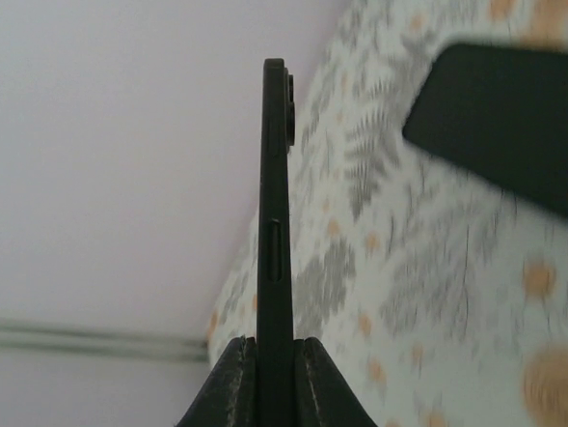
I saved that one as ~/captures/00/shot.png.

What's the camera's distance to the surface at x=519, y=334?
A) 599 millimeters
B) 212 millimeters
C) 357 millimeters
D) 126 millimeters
B

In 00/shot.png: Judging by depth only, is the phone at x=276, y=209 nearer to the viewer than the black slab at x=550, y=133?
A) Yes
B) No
A

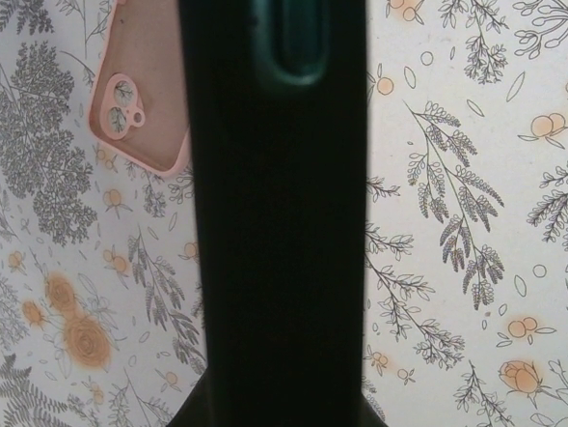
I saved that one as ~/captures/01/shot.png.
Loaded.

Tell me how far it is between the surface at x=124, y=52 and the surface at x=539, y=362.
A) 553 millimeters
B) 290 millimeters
B

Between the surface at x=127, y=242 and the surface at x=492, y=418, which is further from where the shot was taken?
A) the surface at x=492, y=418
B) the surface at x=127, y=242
B

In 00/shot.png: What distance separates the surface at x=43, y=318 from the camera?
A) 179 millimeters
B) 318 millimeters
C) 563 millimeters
C

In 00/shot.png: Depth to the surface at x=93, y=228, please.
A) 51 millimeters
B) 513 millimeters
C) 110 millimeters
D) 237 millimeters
B

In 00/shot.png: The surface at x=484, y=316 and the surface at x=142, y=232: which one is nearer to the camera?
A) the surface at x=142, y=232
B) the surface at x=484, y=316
B

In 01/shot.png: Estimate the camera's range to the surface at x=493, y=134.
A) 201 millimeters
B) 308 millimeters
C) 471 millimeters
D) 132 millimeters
A

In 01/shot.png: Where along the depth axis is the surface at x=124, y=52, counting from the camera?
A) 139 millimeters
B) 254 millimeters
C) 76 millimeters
B

